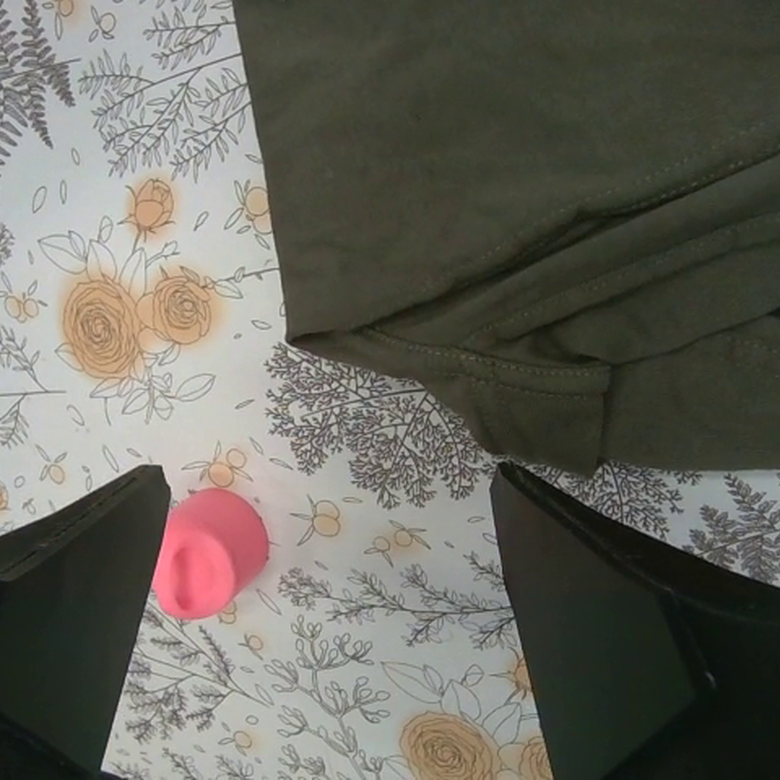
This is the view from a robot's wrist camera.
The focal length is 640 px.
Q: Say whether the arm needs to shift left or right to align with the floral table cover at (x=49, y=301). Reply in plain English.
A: The floral table cover? left.
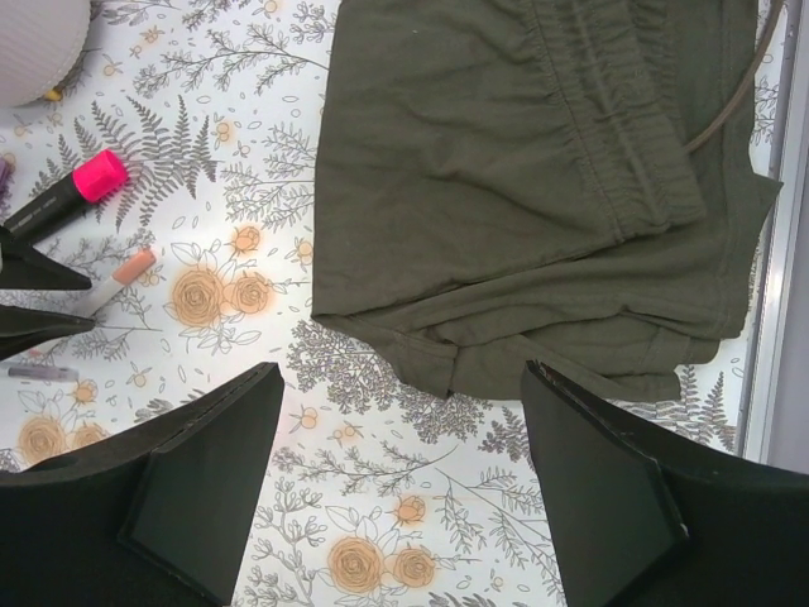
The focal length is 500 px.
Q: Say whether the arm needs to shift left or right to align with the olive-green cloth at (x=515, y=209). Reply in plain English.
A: The olive-green cloth? right.
